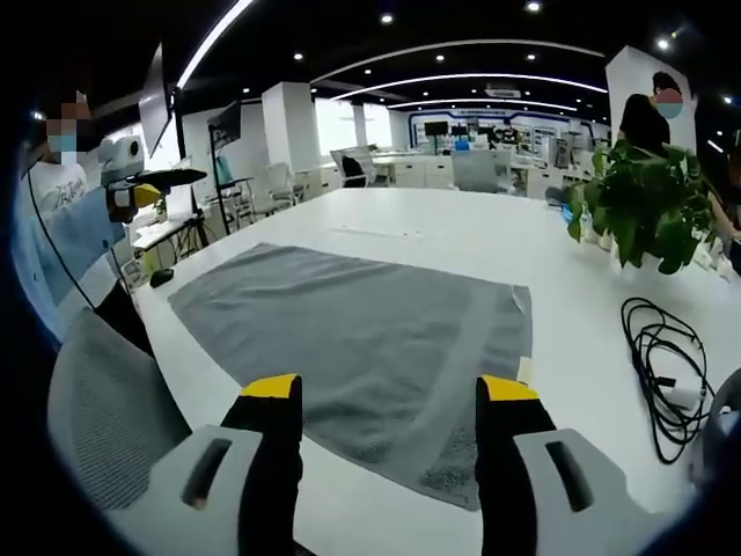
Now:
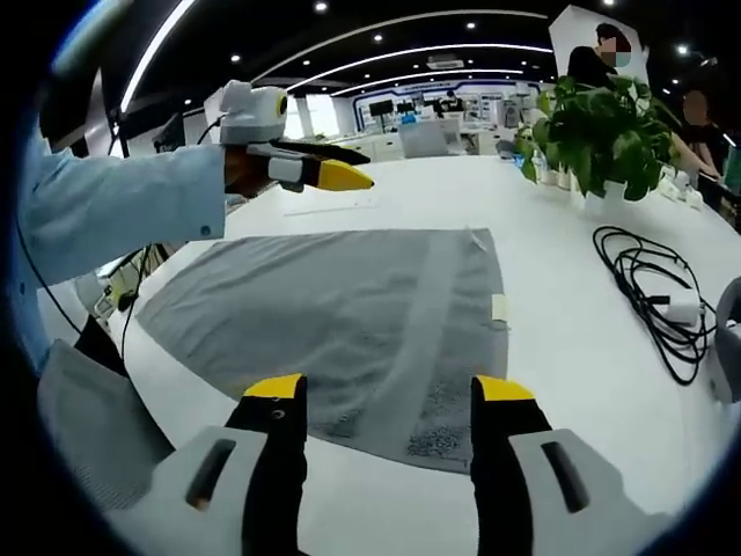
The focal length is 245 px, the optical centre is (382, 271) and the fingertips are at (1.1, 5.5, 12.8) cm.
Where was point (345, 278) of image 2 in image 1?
[388, 314]
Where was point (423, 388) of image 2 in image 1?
[445, 433]
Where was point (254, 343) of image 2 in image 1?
[293, 360]
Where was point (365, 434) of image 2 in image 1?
[389, 464]
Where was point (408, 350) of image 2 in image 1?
[438, 397]
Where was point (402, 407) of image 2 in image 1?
[425, 446]
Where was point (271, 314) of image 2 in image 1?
[313, 335]
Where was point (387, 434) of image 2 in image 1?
[408, 467]
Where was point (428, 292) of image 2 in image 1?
[464, 344]
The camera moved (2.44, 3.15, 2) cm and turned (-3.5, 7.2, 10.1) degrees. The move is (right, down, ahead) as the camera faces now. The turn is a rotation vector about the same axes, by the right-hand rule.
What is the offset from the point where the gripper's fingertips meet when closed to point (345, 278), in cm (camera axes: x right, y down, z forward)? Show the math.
In image 1: (388, 314)
Lens distortion: small
Corrected for the turn = (388, 314) rotated by (3.5, -7.2, -10.1) degrees = (363, 300)
Parallax in y = 300 - 278 = 22 px
Pixels from centre = 300 - 271 = 29 px
Depth = (focal length · move down - pixels from centre · move ahead) / parallax = (245 · 3.15 - 29 · 2) / 22 = (771.75 - 58) / 22 = 713.75 / 22 = 32.4 cm
Right of the camera = (x - centre x) · depth / focal length = (345 - 382) · 32.4 / 245 = -4.9 cm
Down from the camera = (y - centre y) · depth / focal length = (278 - 271) · 32.4 / 245 = 0.9 cm
From the fingertips = (right, down, depth) - fingertips = (-4.9, 0.9, 32.4) - (1.1, 5.5, 12.8) = (-6.0, -4.6, 19.6) cm
Would the fingertips close on that exact spot? no
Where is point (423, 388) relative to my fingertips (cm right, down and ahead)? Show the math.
In image 1: (445, 433)
Lens distortion: too large to triangulate
Depth ≈ 17.5 cm
Right of the camera ≈ 3.2 cm
Down from the camera ≈ 9.2 cm
From the fingertips = (right, down, depth) - fingertips = (3.2, 9.2, 17.5) - (1.1, 5.5, 12.8) = (2.1, 3.7, 4.7) cm
Would the fingertips close on that exact spot? no
